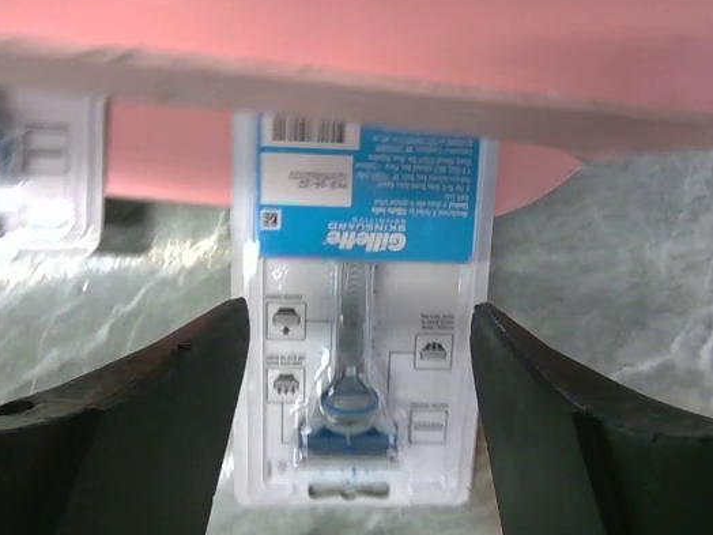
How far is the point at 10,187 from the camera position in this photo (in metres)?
0.207

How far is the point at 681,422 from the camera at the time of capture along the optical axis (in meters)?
0.069

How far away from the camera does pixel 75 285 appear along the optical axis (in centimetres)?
23.9

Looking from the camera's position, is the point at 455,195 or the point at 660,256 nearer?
the point at 455,195

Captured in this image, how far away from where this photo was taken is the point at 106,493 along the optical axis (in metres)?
0.076

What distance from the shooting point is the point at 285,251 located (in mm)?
208

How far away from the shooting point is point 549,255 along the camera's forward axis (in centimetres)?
24.7

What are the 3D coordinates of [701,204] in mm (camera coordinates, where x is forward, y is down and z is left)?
(250, -30, -167)

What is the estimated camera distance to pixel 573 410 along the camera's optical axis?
0.248 feet

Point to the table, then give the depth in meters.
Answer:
(664, 252), 0.249 meters

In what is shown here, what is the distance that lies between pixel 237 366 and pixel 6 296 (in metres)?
0.155

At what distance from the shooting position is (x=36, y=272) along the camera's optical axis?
0.238 m

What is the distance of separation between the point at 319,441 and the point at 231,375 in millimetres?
111

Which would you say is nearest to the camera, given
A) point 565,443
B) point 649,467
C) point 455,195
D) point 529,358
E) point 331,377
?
point 649,467

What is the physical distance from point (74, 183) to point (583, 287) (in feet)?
0.733

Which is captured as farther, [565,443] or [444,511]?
[444,511]

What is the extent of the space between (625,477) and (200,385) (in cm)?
8.4

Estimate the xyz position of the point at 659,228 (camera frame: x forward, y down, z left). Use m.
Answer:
(0.249, -0.019, -0.145)
